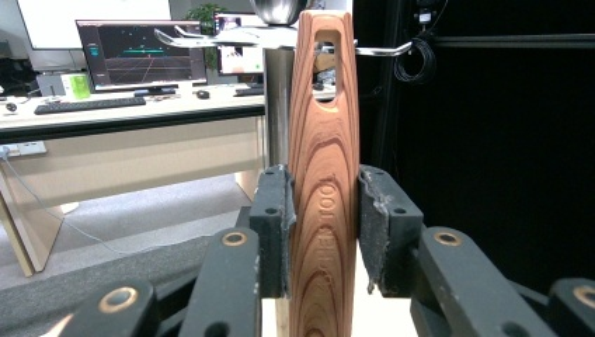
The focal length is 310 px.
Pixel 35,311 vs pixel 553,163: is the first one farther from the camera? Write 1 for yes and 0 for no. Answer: 1
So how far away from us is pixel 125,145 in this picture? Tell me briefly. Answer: Somewhere near 144 cm.
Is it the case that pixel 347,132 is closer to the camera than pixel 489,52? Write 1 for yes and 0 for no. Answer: 1
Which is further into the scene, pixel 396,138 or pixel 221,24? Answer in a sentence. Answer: It would be pixel 221,24.
